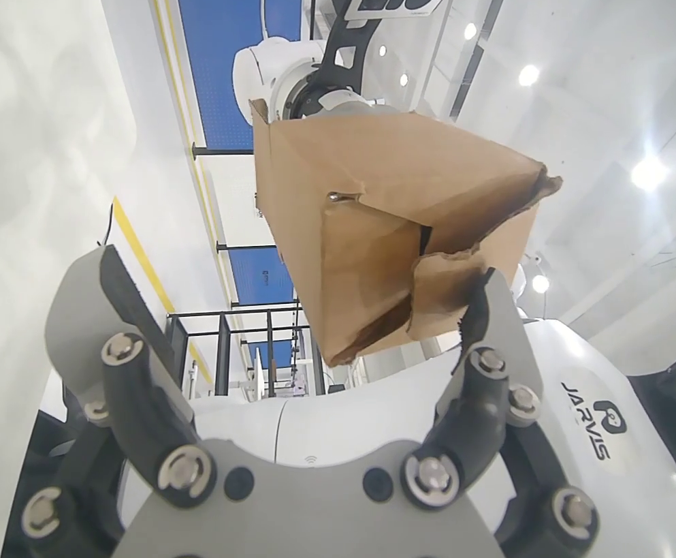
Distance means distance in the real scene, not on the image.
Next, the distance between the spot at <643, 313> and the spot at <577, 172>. Measured in 3D, the distance from the spot at <643, 313> to the spot at <577, 172> is 181.0 cm.
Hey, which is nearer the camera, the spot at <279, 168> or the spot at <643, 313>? Of the spot at <279, 168> and the spot at <643, 313>, the one in front from the camera's view is the spot at <279, 168>.
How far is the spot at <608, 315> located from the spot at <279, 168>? The vector from the spot at <608, 315> to the spot at <279, 168> has a length of 528.0 cm.
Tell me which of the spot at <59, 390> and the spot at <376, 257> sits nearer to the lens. When the spot at <59, 390> and the spot at <376, 257> are compared by distance to the camera, the closer is the spot at <376, 257>.
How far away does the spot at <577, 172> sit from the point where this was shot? The z-distance from the camera to the spot at <577, 172> is 397.6 cm.
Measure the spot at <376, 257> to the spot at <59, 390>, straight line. The straight-line distance between the spot at <376, 257> and the spot at <59, 390> is 80.0 cm.
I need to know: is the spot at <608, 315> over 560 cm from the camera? no
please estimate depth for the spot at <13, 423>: From where the picture was taken, the spot at <13, 423> is about 22.6 cm away.
